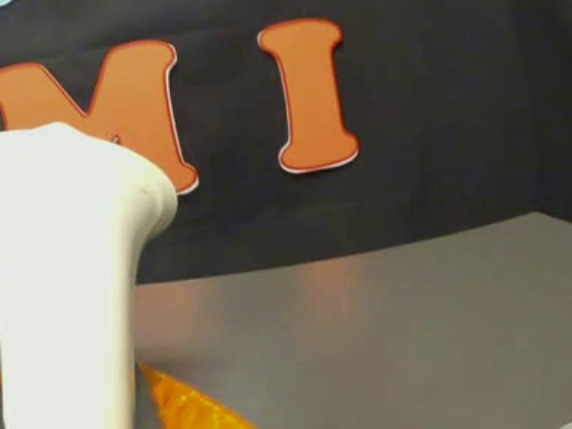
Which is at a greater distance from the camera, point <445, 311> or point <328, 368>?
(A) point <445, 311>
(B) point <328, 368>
A
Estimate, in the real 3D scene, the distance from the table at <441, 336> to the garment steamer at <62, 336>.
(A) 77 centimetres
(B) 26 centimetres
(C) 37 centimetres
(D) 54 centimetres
B
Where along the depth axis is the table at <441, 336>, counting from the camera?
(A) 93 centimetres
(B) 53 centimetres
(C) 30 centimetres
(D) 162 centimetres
C
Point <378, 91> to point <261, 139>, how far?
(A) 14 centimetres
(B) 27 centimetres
B
